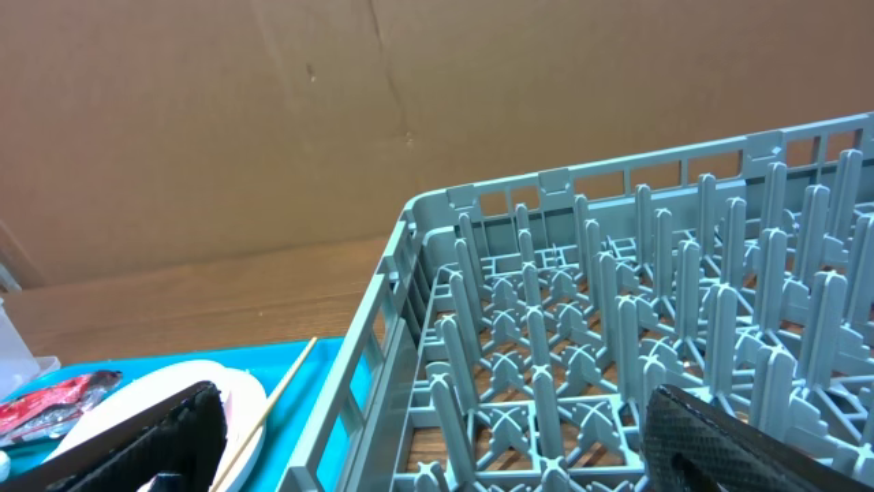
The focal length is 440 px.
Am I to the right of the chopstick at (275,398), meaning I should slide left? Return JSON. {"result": true}
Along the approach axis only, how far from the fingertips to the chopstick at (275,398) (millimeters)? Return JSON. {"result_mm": 188}
